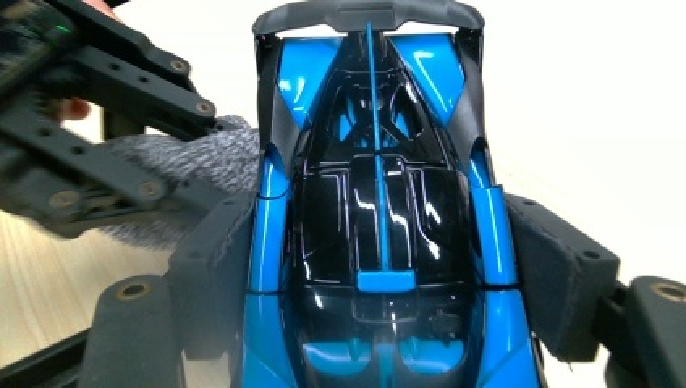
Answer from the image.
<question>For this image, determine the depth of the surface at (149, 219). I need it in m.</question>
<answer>0.123 m, roughly.</answer>
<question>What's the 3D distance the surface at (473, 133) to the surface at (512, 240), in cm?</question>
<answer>Around 2.7 cm, point to point.</answer>
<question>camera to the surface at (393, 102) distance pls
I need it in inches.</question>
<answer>It's 3.5 in away.</answer>
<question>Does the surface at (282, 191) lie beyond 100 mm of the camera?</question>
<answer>no</answer>
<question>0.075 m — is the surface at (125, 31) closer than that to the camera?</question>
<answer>no</answer>
